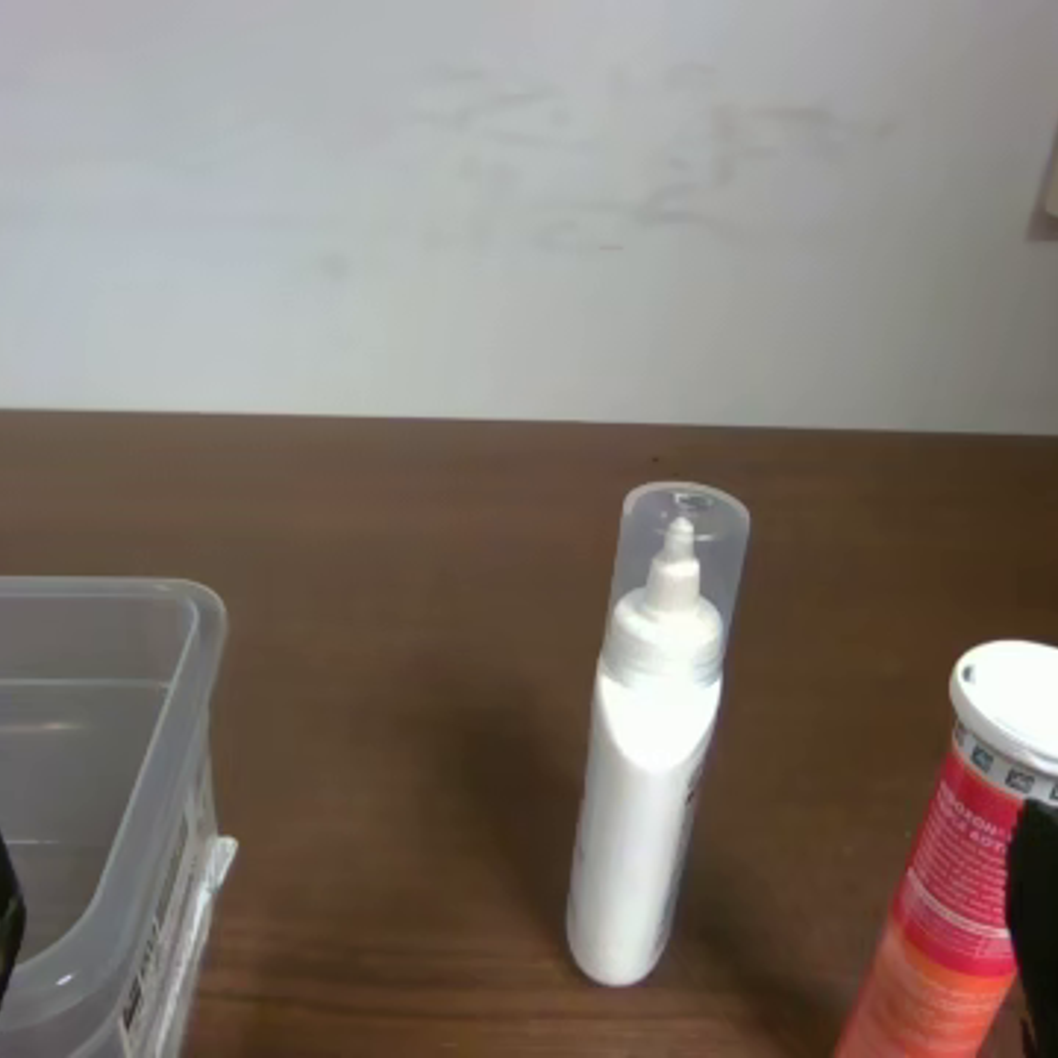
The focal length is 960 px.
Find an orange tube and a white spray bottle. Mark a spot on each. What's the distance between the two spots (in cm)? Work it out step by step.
Orange tube: at (997, 853), depth ≈ 8.7 cm
White spray bottle: at (656, 733), depth ≈ 22.6 cm
Offset in the image plane ≈ 1.9 cm
Depth offset = 22.6 − 8.7 = 13.9 cm
Distance = √(offset in the image plane² + depth offset²) = √(1.9² + 13.9²) = 14.0 cm
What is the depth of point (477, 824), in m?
0.325
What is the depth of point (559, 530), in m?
0.501
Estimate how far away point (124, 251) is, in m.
0.578
